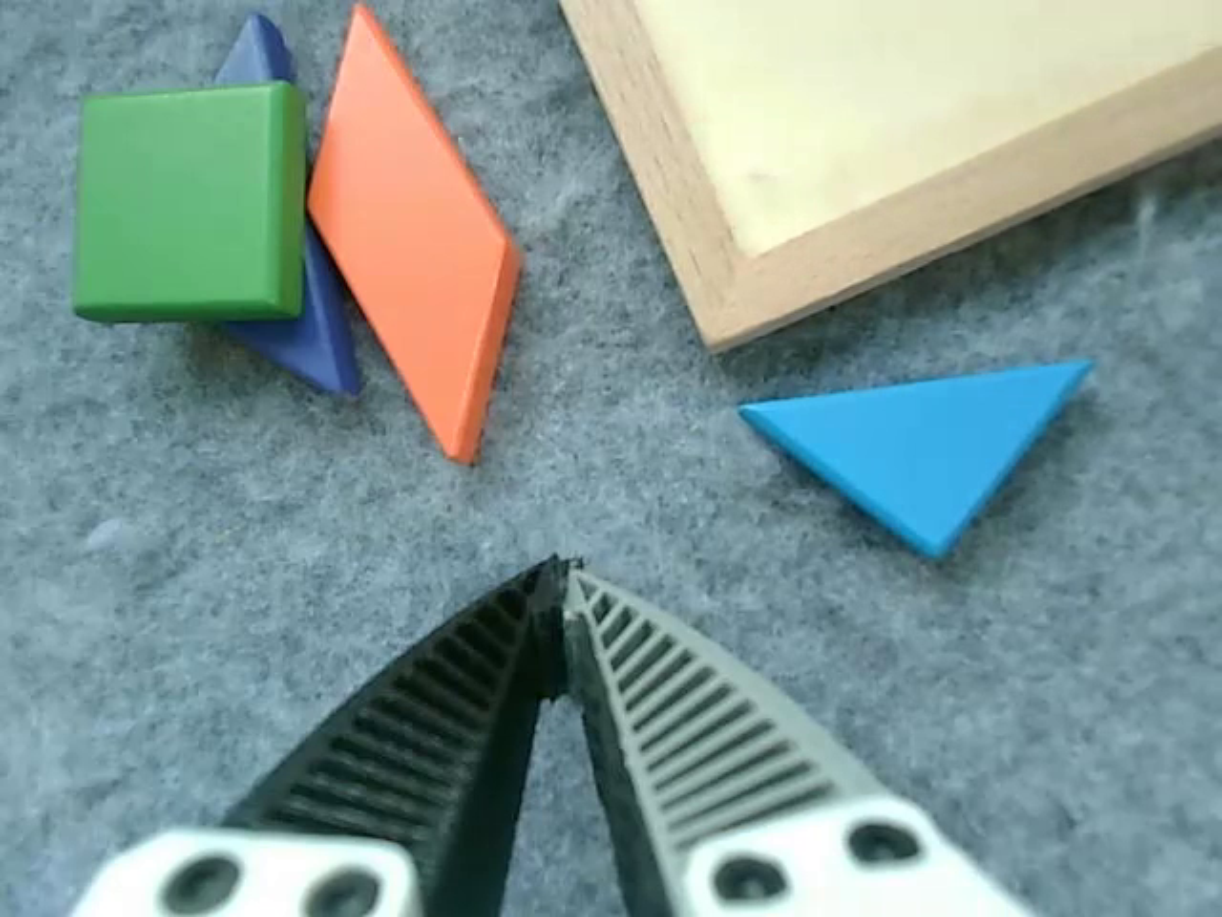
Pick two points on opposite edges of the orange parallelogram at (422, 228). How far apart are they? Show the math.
Real size ≈ 2.5 cm
Opposite edges: (343, 274), (484, 194)
Size in the image = √((484 - 343)² + (274 - 194)²) = 162 px
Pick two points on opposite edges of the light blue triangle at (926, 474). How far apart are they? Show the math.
Real size ≈ 2.3 cm
Opposite edges: (914, 382), (937, 557)
Size in the image = √((937 - 914)² + (557 - 382)²) = 177 px
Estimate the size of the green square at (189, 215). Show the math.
Real size ≈ 3.4 cm
Opposite edges: (189, 90), (189, 319)
Size in the image = 319 - 90 = 229 px
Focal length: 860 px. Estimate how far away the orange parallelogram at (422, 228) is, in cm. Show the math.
Depth = focal length · real size / size in the image = 860 · 2.5 / 162 = 13.3 cm
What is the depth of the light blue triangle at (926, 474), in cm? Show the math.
Depth = focal length · real size / size in the image = 860 · 2.3 / 177 = 11.2 cm
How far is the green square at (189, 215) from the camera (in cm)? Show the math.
Depth = focal length · real size / size in the image = 860 · 3.4 / 229 = 12.8 cm
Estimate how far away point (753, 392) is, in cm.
12.5
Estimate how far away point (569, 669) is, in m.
0.112
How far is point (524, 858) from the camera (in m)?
0.130
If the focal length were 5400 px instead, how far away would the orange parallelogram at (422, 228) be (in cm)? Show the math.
Depth = focal length · real size / size in the image = 5400 · 2.5 / 162 = 83.3 cm
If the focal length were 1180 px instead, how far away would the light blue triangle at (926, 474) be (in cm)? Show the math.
Depth = focal length · real size / size in the image = 1180 · 2.3 / 177 = 15.3 cm
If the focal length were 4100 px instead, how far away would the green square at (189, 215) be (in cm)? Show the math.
Depth = focal length · real size / size in the image = 4100 · 3.4 / 229 = 60.9 cm
